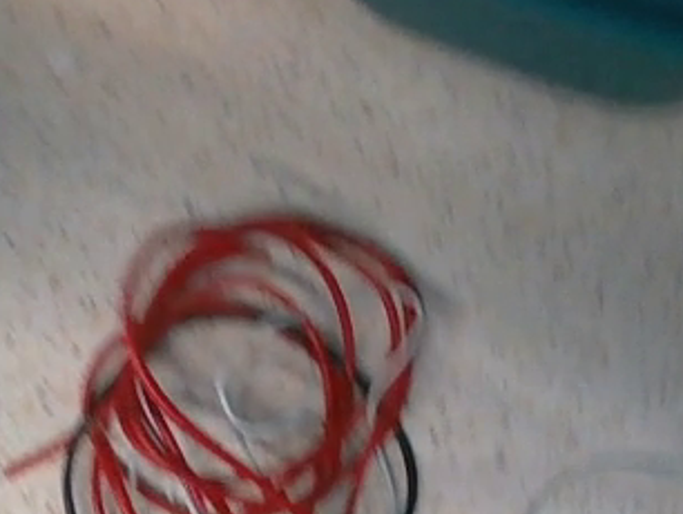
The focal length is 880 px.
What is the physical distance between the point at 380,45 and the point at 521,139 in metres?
0.056

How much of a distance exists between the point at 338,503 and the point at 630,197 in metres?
0.133

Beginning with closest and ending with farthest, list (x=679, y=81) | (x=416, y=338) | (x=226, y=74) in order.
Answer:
(x=679, y=81)
(x=416, y=338)
(x=226, y=74)

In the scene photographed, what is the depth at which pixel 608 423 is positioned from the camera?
0.276 metres

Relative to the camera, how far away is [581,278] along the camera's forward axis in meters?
0.287

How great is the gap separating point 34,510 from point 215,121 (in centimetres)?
14.3

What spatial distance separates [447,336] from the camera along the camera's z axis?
28.2 cm

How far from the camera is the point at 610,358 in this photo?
28.1 cm

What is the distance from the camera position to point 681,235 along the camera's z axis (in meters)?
0.291

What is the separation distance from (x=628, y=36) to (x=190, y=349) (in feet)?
0.500

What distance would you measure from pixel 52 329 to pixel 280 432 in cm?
8.4

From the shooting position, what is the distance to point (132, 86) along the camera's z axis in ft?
0.996

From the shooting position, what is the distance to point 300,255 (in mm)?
287

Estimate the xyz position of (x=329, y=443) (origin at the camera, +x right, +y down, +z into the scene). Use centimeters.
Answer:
(-0.4, 5.7, 26.3)

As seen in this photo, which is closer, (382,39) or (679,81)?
(679,81)

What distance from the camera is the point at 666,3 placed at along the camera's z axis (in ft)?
1.002

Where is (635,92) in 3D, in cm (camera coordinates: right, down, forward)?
(8.4, -4.6, 27.3)

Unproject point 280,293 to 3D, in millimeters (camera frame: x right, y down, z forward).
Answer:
(-20, 12, 282)

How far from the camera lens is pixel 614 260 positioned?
0.289 meters

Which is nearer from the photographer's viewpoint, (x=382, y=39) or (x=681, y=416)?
(x=681, y=416)

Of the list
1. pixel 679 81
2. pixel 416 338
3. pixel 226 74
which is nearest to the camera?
pixel 679 81

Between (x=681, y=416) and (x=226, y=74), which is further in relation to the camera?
(x=226, y=74)

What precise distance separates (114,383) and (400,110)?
130 mm
